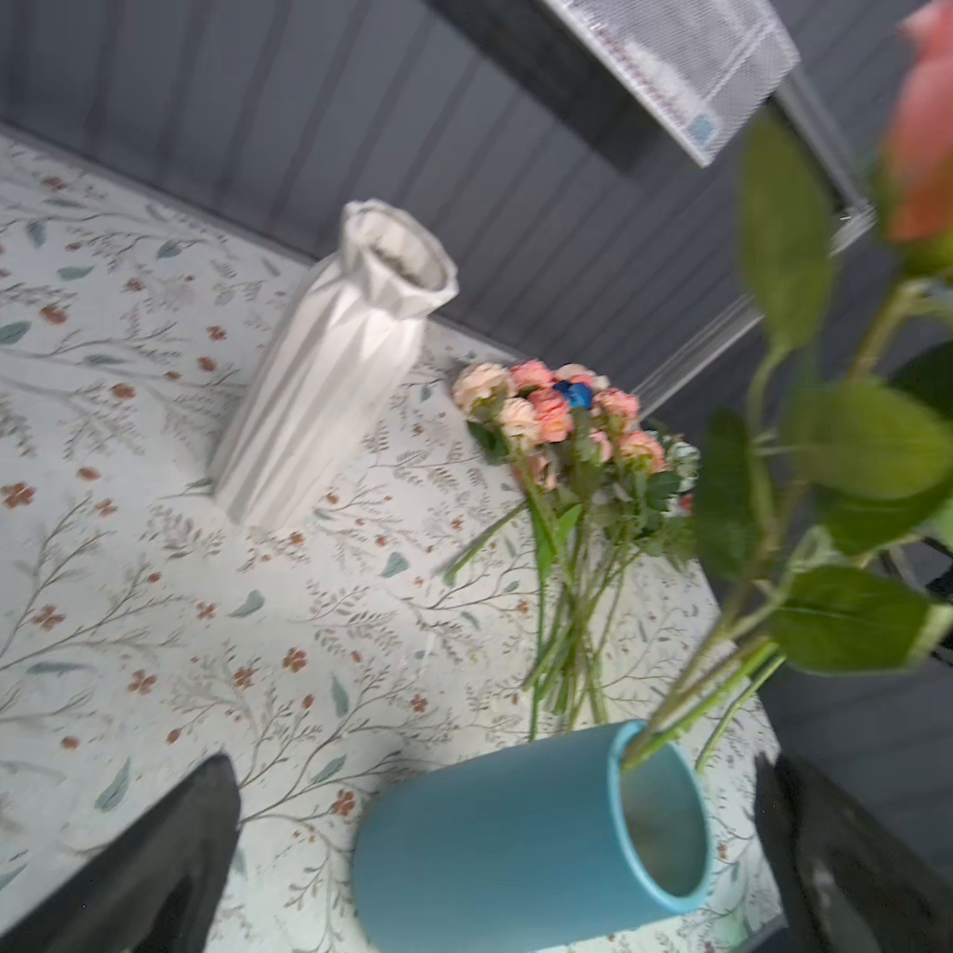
If you cropped rows off the top of the photo one at a time, which of the white ribbed vase at pixel (332,372) or the blue vase at pixel (530,832) would disappear first? Answer in JSON.
=> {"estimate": "the white ribbed vase"}
If the blue vase at pixel (530,832) were pushed toward the left edge of the photo, would it get horizontally farther from the white ribbed vase at pixel (332,372)? Answer in JSON.
=> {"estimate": "no"}
To push the white ribbed vase at pixel (332,372) off the nearer of the photo's left and right edges, which side of it do I poke, right or left? Answer in JSON.
=> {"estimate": "right"}
Scanning this photo from bottom to top, which of the white ribbed vase at pixel (332,372) or the blue vase at pixel (530,832) do you reach last? Answer in JSON.
=> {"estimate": "the white ribbed vase"}
